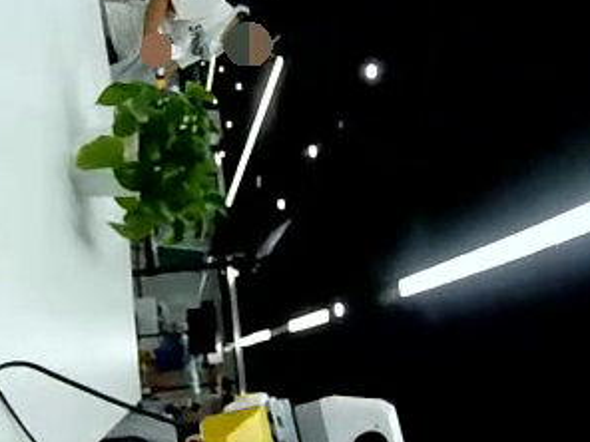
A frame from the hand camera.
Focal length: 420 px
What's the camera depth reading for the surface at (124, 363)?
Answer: 4.1 feet
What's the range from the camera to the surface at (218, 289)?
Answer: 20.0 feet
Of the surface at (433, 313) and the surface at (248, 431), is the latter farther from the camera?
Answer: no
